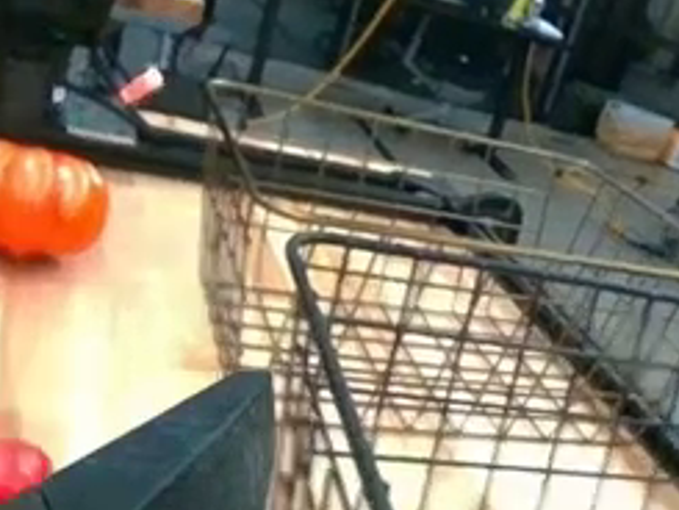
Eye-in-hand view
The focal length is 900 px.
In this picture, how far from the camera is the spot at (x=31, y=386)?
17.1 in
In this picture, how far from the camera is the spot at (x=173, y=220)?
26.3 in
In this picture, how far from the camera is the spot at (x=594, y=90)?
200.8 in
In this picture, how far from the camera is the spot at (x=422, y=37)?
179.9 in
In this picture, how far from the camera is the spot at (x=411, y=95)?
184.0 in
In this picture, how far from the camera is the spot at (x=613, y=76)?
200.1 in
